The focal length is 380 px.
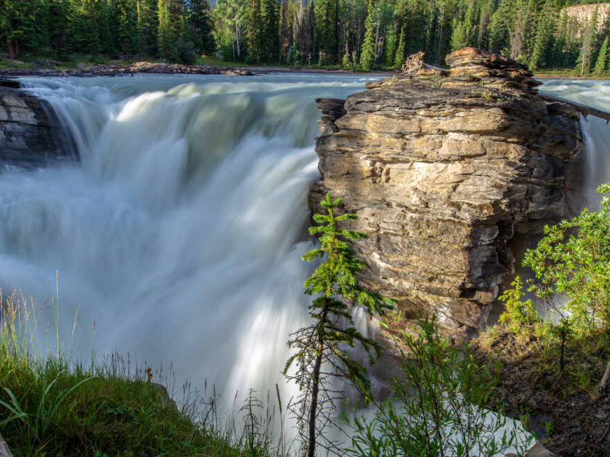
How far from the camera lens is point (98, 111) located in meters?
12.6

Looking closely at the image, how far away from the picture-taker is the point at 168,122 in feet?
38.4

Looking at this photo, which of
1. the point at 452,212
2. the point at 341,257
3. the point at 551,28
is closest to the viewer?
the point at 341,257

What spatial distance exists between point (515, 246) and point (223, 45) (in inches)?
2214

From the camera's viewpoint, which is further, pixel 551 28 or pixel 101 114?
pixel 551 28

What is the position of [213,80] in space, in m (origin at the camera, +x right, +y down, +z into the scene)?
(-5.68, -9.25, 23.69)

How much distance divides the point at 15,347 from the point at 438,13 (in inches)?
2985

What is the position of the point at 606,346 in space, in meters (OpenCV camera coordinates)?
(3.09, 1.21, 3.71)

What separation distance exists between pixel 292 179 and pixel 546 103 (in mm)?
4877

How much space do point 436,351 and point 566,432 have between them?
2.02 m

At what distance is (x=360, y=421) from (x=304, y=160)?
5569mm

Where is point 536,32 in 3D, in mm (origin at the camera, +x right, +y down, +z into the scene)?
(35824, -30374, 56569)

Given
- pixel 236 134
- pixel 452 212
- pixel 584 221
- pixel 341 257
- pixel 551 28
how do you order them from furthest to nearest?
1. pixel 551 28
2. pixel 236 134
3. pixel 452 212
4. pixel 584 221
5. pixel 341 257

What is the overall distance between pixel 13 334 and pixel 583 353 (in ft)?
17.4

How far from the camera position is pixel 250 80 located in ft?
74.6

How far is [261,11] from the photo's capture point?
176 ft

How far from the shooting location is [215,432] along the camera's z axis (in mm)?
3069

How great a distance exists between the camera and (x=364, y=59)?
52348 mm

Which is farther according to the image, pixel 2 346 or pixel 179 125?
pixel 179 125

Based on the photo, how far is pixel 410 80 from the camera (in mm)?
6397

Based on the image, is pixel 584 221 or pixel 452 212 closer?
pixel 584 221

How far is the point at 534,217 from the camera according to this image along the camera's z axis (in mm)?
5570

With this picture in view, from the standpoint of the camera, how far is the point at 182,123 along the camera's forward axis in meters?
11.5
